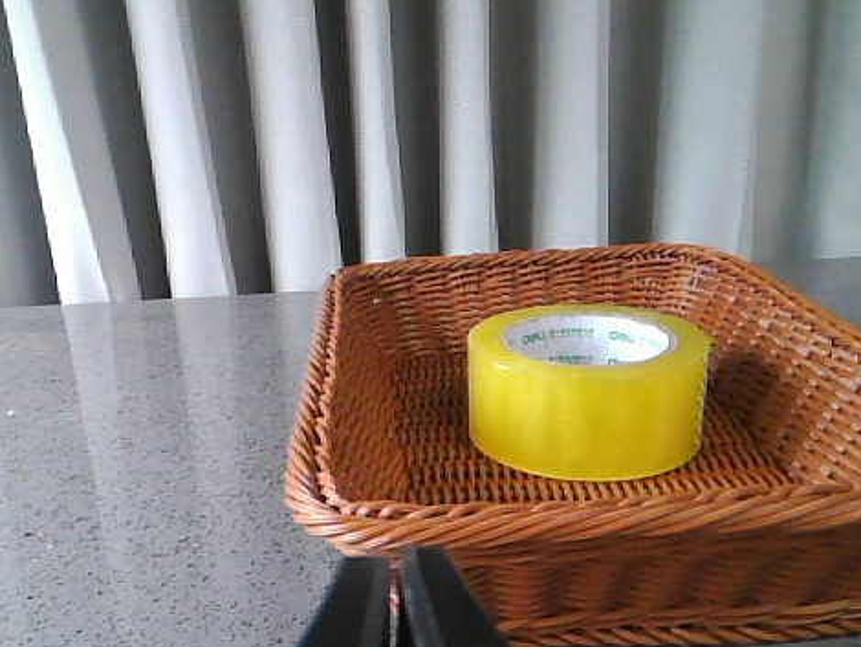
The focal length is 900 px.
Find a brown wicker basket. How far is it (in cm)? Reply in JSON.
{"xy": [839, 519], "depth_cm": 26.4}
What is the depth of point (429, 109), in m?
0.75
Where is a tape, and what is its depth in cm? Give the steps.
Position in the image: (583, 391)
Endpoints: (469, 392), (704, 392)
Size in the image = 704 - 469 = 235 px
Real size ≈ 10.6 cm
Distance = focal length * real size / size in the image = 900 * 10.6 / 235 = 40.6 cm
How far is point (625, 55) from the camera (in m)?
0.73
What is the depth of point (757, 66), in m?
0.70
